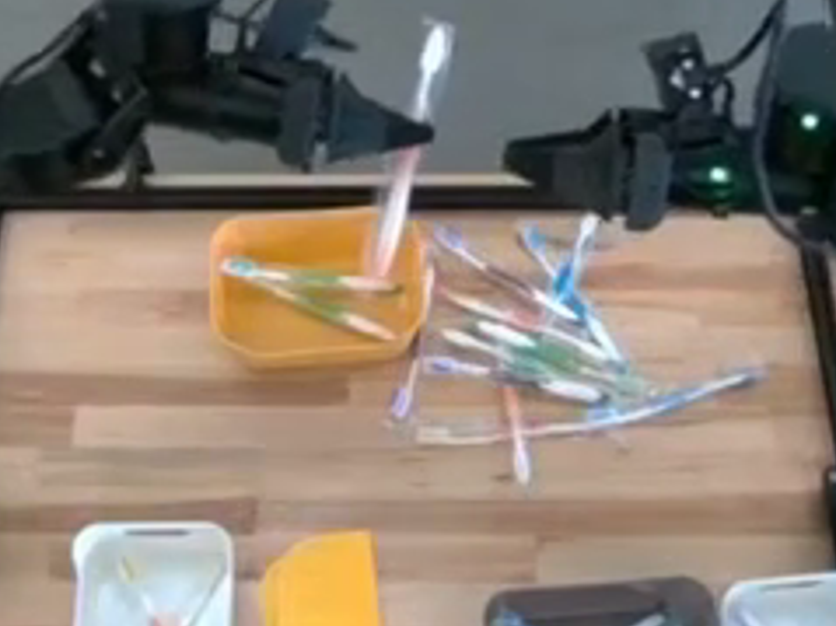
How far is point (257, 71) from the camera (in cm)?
75.0
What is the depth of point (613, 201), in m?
0.69
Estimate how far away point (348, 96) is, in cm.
74.7
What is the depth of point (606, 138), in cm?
68.4
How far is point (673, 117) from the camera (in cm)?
70.5
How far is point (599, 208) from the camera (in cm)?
70.0
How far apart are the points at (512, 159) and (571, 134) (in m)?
0.07
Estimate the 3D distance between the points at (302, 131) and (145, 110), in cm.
11.1
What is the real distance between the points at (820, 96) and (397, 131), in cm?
27.3
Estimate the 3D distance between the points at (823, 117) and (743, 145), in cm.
7.5
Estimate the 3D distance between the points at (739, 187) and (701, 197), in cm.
2.4
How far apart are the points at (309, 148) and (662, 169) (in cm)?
21.3
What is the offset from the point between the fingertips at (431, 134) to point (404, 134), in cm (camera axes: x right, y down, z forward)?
-2.0, 0.2, -1.0
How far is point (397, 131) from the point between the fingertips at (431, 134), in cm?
2.7
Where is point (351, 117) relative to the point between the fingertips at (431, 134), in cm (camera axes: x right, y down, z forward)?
-5.6, -0.9, -1.7
